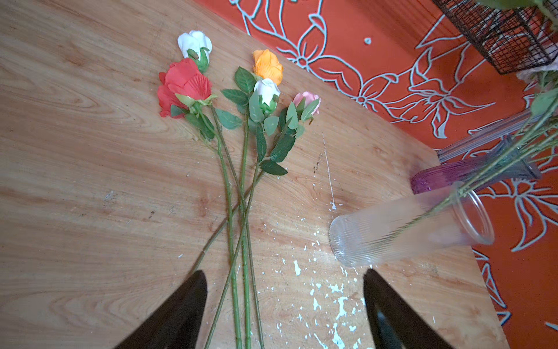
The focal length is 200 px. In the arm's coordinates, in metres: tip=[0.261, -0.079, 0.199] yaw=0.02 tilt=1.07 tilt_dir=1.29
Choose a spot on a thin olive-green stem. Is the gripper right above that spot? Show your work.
Thin olive-green stem: at (231, 270)
Spot straight below the gripper: (207, 286)
Gap right in the picture ≈ 0.023 m
Gap up in the picture ≈ 0.016 m
Picture right, in the arm's axes = (cos(yaw), sin(yaw)) = (cos(0.02), sin(0.02)) = (1.000, 0.020)
Picture up, in the arm's axes = (-sin(yaw), cos(yaw)) = (-0.020, 1.000)
Move = gap right × picture right + gap up × picture up = 0.023 × (1.000, 0.020) + 0.016 × (-0.020, 1.000) = (0.023, 0.016) m
Target = tip + move = (0.261, -0.079) + (0.023, 0.016) = (0.284, -0.063) m
Distance to move = √(0.023² + 0.016²) = 0.028 m
Lined up (within 0.02 m)? 0.028 ≥ 0.02, so no
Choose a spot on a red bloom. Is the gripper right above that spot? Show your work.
Red bloom: at (183, 80)
Spot straight below the gripper: (207, 286)
Gap right in the picture ≈ -0.086 m
Gap up in the picture ≈ 0.242 m
Picture right, in the arm's axes = (cos(yaw), sin(yaw)) = (cos(0.02), sin(0.02)) = (1.000, 0.020)
Picture up, in the arm's axes = (-sin(yaw), cos(yaw)) = (-0.020, 1.000)
Move = gap right × picture right + gap up × picture up = -0.086 × (1.000, 0.020) + 0.242 × (-0.020, 1.000) = (-0.091, 0.240) m
Target = tip + move = (0.261, -0.079) + (-0.091, 0.240) = (0.170, 0.161) m
Distance to move = √((-0.091)² + 0.240²) = 0.257 m
Lined up (within 0.02 m)? 0.257 ≥ 0.02, so no
